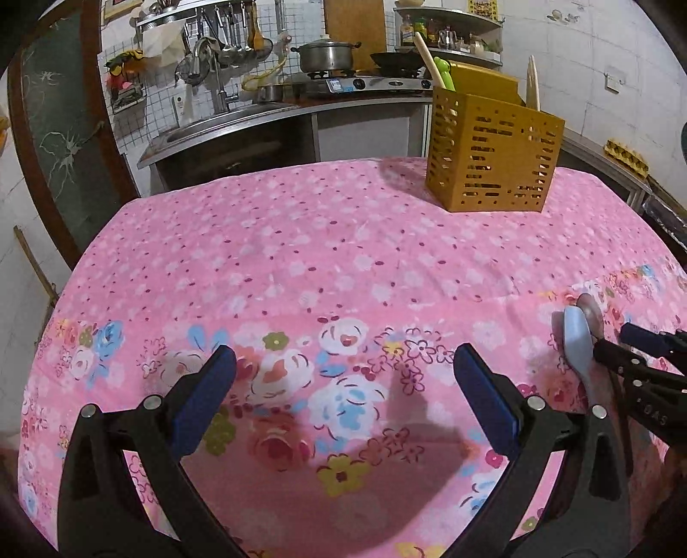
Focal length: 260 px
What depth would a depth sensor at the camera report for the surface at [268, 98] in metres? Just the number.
1.052
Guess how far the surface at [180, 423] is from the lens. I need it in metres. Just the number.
0.059
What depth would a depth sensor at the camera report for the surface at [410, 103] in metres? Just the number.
1.063
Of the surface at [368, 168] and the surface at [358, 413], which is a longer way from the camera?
surface at [368, 168]
